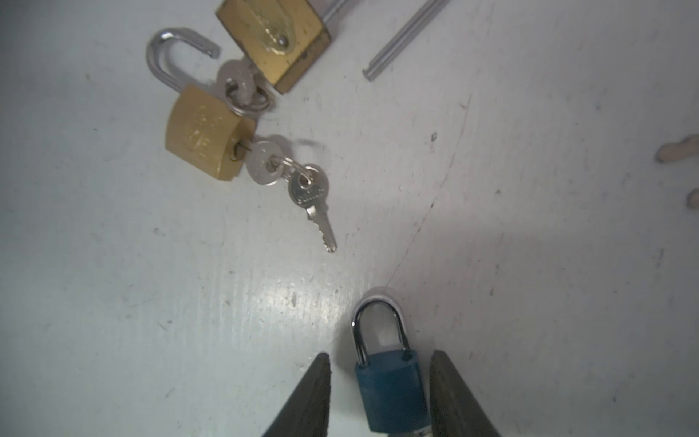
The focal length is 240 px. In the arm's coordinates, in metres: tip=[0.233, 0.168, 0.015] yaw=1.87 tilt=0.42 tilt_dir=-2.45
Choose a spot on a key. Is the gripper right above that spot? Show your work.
Key: at (307, 192)
Spot straight below the gripper: (374, 371)
Error right in the picture ~ -0.026 m
Error up in the picture ~ 0.065 m
Picture right, in the arm's axes = (cos(yaw), sin(yaw)) = (cos(1.87), sin(1.87)) = (-0.295, 0.956)
Picture up, in the arm's axes = (-sin(yaw), cos(yaw)) = (-0.956, -0.295)
Move = error right * picture right + error up * picture up = -0.026 * (-0.295, 0.956) + 0.065 * (-0.956, -0.295) = (-0.054, -0.044) m
Goal = tip + move = (0.233, 0.168) + (-0.054, -0.044) = (0.179, 0.124) m
Length of the move = sqrt((-0.054)**2 + (-0.044)**2) = 0.070 m
Lined up (within 0.02 m)? 0.070 >= 0.02, so no
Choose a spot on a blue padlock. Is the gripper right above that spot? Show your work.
Blue padlock: at (389, 378)
Spot straight below the gripper: (374, 371)
Error right in the picture ~ 0.007 m
Error up in the picture ~ 0.004 m
Picture right, in the arm's axes = (cos(yaw), sin(yaw)) = (cos(1.87), sin(1.87)) = (-0.295, 0.956)
Picture up, in the arm's axes = (-sin(yaw), cos(yaw)) = (-0.956, -0.295)
Move = error right * picture right + error up * picture up = 0.007 * (-0.295, 0.956) + 0.004 * (-0.956, -0.295) = (-0.006, 0.006) m
Goal = tip + move = (0.233, 0.168) + (-0.006, 0.006) = (0.227, 0.174) m
Length of the move = sqrt((-0.006)**2 + 0.006**2) = 0.008 m
Lined up (within 0.02 m)? 0.008 < 0.02, so yes
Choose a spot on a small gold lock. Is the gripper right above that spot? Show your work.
Small gold lock: at (277, 31)
Spot straight below the gripper: (374, 371)
Error right in the picture ~ -0.029 m
Error up in the picture ~ 0.113 m
Picture right, in the arm's axes = (cos(yaw), sin(yaw)) = (cos(1.87), sin(1.87)) = (-0.295, 0.956)
Picture up, in the arm's axes = (-sin(yaw), cos(yaw)) = (-0.956, -0.295)
Move = error right * picture right + error up * picture up = -0.029 * (-0.295, 0.956) + 0.113 * (-0.956, -0.295) = (-0.099, -0.061) m
Goal = tip + move = (0.233, 0.168) + (-0.099, -0.061) = (0.134, 0.107) m
Length of the move = sqrt((-0.099)**2 + (-0.061)**2) = 0.116 m
Lined up (within 0.02 m)? 0.116 >= 0.02, so no
